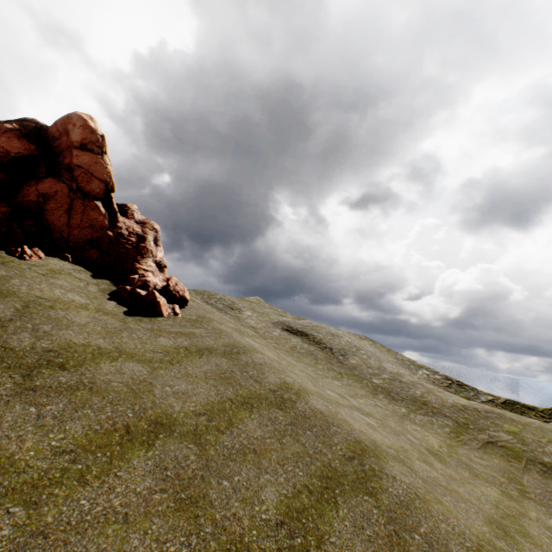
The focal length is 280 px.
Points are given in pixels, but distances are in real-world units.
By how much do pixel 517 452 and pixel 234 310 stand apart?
31.7 meters

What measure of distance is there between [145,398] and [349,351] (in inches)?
1111

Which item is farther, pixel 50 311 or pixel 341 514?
pixel 50 311

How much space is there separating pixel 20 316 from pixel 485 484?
20.1m

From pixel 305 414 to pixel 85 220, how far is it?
48.1 ft

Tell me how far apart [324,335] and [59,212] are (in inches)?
1161

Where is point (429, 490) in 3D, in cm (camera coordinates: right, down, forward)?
(443, 617, 795)

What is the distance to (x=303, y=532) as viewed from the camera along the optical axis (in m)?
5.35

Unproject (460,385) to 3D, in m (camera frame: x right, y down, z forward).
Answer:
(27.96, 16.70, 41.91)

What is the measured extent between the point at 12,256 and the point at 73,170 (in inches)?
214

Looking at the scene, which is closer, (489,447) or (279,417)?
(279,417)

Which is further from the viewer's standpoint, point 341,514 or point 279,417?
point 279,417

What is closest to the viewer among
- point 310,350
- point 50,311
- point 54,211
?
point 50,311

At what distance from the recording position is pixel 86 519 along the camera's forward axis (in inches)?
174

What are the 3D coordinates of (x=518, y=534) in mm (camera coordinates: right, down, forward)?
(7862, 8365, 8938)

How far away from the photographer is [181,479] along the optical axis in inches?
220

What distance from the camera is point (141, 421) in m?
6.57

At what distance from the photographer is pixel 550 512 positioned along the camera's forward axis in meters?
12.3

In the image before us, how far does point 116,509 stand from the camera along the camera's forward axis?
473 cm

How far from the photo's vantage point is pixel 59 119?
1521 centimetres

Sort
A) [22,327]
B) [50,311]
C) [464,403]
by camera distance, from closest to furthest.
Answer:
[22,327] < [50,311] < [464,403]

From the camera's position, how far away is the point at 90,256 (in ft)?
48.9

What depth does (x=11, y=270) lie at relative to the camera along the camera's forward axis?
10656 mm
